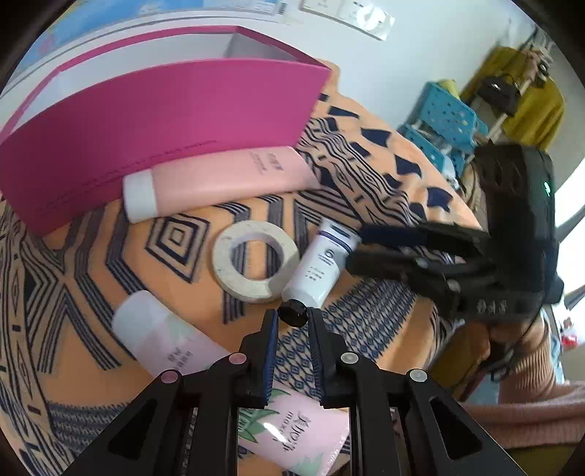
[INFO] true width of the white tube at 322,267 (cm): 2.9
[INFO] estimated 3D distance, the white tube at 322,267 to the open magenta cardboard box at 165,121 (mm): 148
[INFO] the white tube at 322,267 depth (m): 0.144
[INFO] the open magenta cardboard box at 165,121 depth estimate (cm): 11.5
